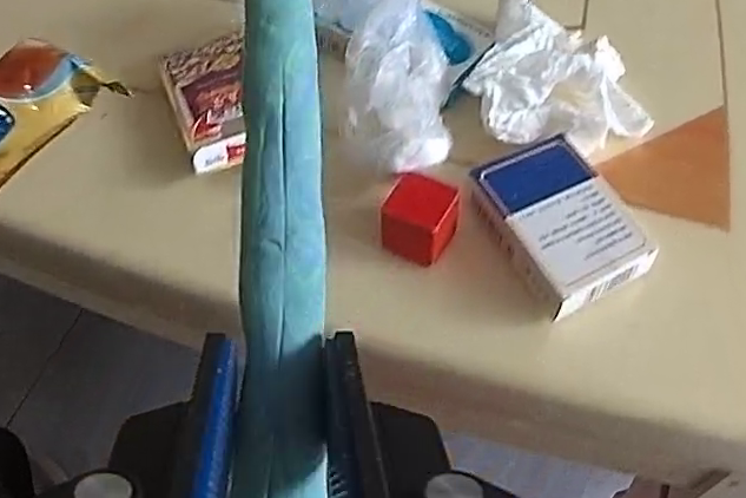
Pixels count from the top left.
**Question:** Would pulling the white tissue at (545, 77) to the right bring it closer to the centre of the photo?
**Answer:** no

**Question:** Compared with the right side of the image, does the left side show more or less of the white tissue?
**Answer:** less

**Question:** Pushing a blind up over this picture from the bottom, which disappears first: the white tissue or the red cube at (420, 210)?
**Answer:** the red cube

